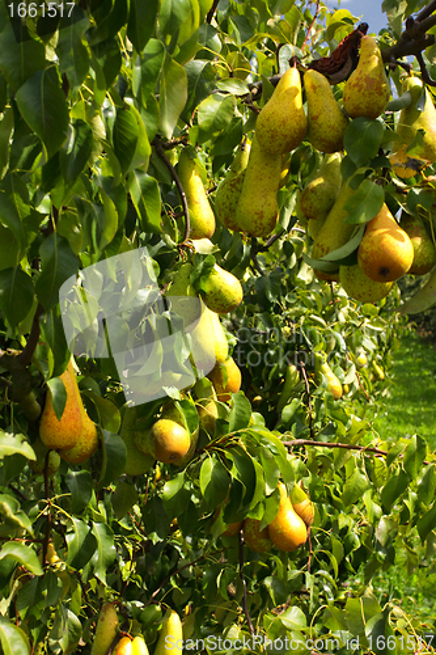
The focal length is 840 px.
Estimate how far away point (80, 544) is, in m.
1.01
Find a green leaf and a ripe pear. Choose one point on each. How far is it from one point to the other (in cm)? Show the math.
Green leaf: at (45, 109), depth ≈ 72.3 cm
Ripe pear: at (259, 193), depth ≈ 106.0 cm
Difference across the image ≈ 20.1 cm
Depth difference = 106.0 - 72.3 = 33.7 cm
Distance = √(difference across the image² + depth difference²) = √(20.1² + 33.7²) = 39.2 cm
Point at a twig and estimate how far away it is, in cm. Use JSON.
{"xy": [244, 584], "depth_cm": 119.7}
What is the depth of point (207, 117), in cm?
100.5
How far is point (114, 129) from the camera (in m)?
0.77
